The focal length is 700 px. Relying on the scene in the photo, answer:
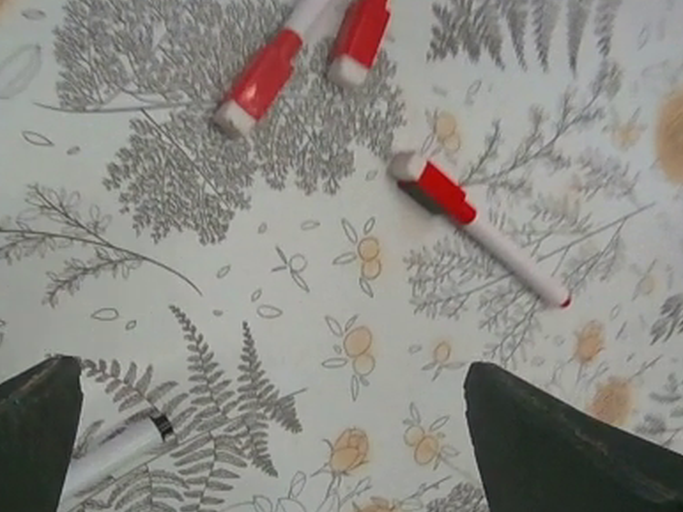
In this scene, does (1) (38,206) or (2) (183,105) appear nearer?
(1) (38,206)

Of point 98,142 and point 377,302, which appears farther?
point 377,302

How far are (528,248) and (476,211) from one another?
0.147ft

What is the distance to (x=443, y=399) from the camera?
0.978 feet

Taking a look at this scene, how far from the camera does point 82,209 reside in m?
0.22

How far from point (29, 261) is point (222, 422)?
88mm

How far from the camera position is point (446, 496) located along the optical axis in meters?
0.30

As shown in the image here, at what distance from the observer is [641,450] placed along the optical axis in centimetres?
9.7

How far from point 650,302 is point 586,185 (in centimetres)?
7.7

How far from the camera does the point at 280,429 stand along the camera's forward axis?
0.26 m

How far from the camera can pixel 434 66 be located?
285 mm

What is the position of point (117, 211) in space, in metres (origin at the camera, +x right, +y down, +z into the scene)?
(-0.073, -0.014, 0.222)

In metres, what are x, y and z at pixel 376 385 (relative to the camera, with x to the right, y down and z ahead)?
(0.014, 0.052, 0.279)

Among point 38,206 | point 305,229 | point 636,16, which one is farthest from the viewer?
point 636,16

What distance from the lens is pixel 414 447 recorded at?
29.2cm

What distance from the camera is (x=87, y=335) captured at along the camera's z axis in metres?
0.22

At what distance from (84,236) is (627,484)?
0.18 m

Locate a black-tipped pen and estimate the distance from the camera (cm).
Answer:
(119,452), 21.8 cm
